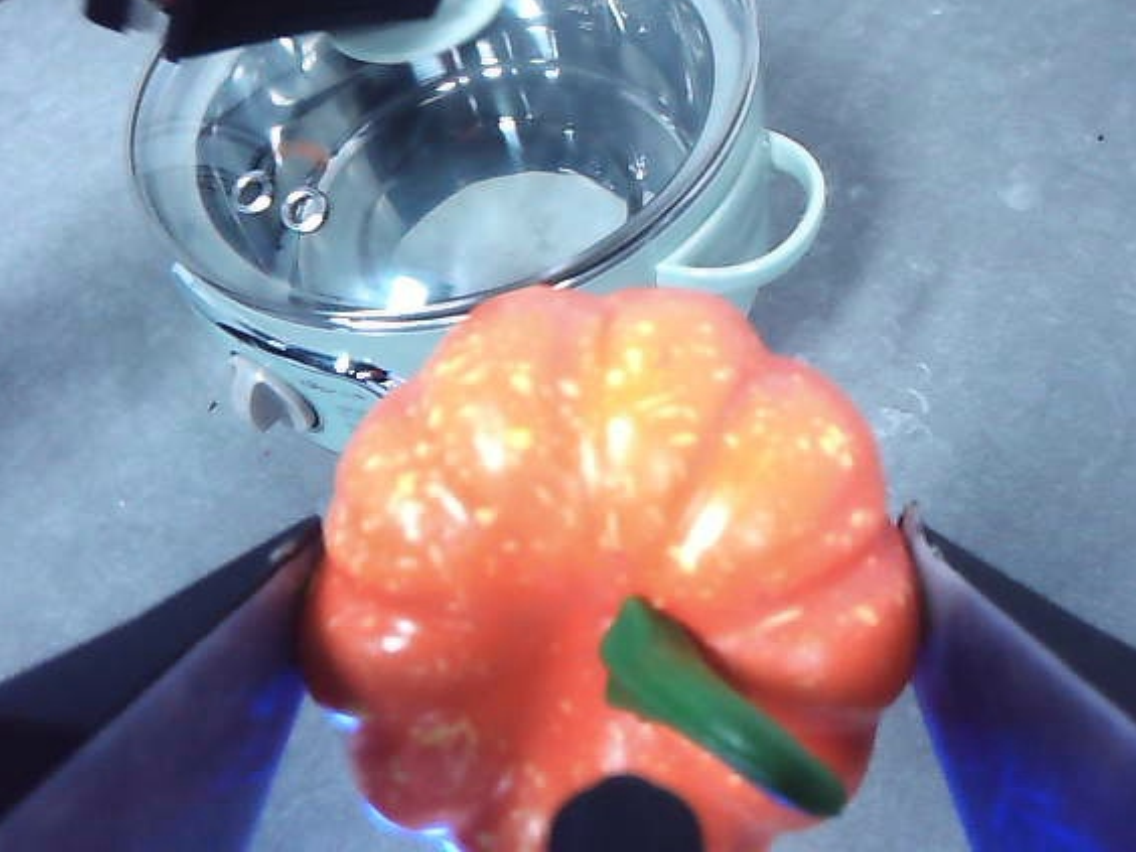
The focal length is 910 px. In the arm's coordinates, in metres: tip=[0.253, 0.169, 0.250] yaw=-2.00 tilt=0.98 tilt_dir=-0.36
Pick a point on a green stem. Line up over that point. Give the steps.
Green stem: at (716, 703)
Spot straight below the gripper: (609, 541)
Error right in the picture ≈ 0.014 m
Error up in the picture ≈ -0.033 m
Picture right, in the arm's axes = (cos(yaw), sin(yaw)) = (cos(-2.00), sin(-2.00)) = (-0.416, -0.909)
Picture up, in the arm's axes = (-sin(yaw), cos(yaw)) = (0.909, -0.416)
Move = error right × picture right + error up × picture up = 0.014 × (-0.416, -0.909) + (-0.033) × (0.909, -0.416) = (-0.036, 0.001) m
New position = tip + move = (0.253, 0.169) + (-0.036, 0.001) = (0.217, 0.170) m
Length of the move = √((-0.036)² + 0.001²) = 0.036 m
Lined up before moving (within 0.02 m)? 0.036 ≥ 0.02, so no
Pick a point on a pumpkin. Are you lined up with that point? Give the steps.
Pumpkin: at (607, 560)
Spot straight below the gripper: (609, 541)
Error right in the picture ≈ 0.004 m
Error up in the picture ≈ -0.018 m
Picture right, in the arm's axes = (cos(yaw), sin(yaw)) = (cos(-2.00), sin(-2.00)) = (-0.416, -0.909)
Picture up, in the arm's axes = (-sin(yaw), cos(yaw)) = (0.909, -0.416)
Move = error right × picture right + error up × picture up = 0.004 × (-0.416, -0.909) + (-0.018) × (0.909, -0.416) = (-0.018, 0.004) m
New position = tip + move = (0.253, 0.169) + (-0.018, 0.004) = (0.235, 0.173) m
Length of the move = √((-0.018)² + 0.004²) = 0.018 m
Lined up (within 0.02 m)? 0.018 < 0.02, so yes
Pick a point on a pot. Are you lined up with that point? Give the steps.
Pot: at (403, 333)
Spot straight below the gripper: (609, 541)
Error right in the picture ≈ -0.077 m
Error up in the picture ≈ 0.120 m
Picture right, in the arm's axes = (cos(yaw), sin(yaw)) = (cos(-2.00), sin(-2.00)) = (-0.416, -0.909)
Picture up, in the arm's axes = (-sin(yaw), cos(yaw)) = (0.909, -0.416)
Move = error right × picture right + error up × picture up = -0.077 × (-0.416, -0.909) + 0.120 × (0.909, -0.416) = (0.141, 0.020) m
New position = tip + move = (0.253, 0.169) + (0.141, 0.020) = (0.394, 0.189) m
Length of the move = √(0.141² + 0.020²) = 0.142 m
Lined up (within 0.02 m)? 0.142 ≥ 0.02, so no
